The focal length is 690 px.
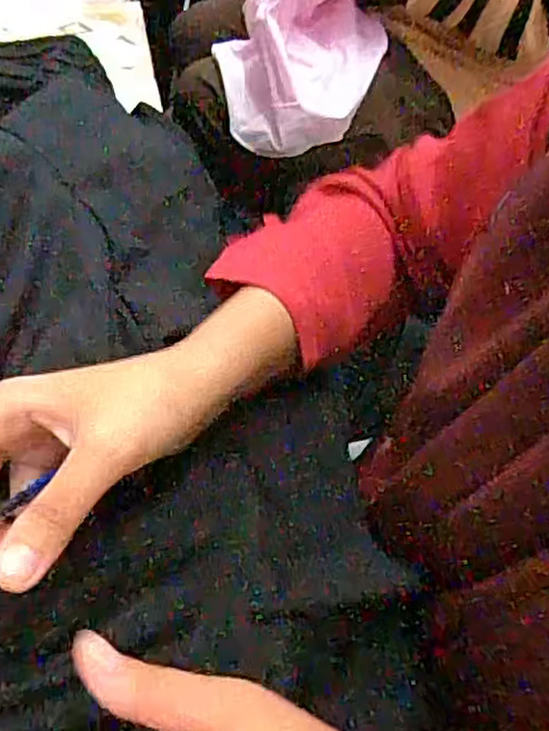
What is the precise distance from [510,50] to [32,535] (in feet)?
2.87

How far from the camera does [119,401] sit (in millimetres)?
262

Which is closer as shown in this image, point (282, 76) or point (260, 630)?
point (260, 630)

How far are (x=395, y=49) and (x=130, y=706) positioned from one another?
89.3 cm

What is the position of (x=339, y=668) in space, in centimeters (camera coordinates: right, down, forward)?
(2.7, 13.1, 31.2)

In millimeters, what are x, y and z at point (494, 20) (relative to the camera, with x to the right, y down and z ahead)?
(274, -431, 850)

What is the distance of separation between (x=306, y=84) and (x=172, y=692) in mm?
884

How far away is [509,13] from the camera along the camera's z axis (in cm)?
84.0

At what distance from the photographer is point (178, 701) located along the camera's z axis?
22.5cm

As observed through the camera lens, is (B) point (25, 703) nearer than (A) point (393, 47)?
Yes

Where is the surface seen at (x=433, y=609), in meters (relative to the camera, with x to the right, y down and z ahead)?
(0.069, 0.107, 0.318)

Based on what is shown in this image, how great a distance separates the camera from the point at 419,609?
320mm

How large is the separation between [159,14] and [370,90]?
0.56 meters

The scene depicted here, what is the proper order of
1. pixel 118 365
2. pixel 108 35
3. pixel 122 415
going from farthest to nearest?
pixel 108 35
pixel 118 365
pixel 122 415

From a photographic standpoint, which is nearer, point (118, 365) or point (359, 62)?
point (118, 365)

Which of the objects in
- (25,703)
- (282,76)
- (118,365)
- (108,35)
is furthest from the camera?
(282,76)

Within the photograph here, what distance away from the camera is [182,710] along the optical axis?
0.732 feet

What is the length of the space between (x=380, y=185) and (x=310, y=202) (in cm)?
4.3

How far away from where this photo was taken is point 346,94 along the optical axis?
97.6cm

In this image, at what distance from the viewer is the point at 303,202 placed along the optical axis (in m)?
0.41

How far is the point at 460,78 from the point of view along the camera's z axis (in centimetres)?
89.8

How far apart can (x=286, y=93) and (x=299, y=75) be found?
29 millimetres

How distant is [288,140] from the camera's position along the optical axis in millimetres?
946
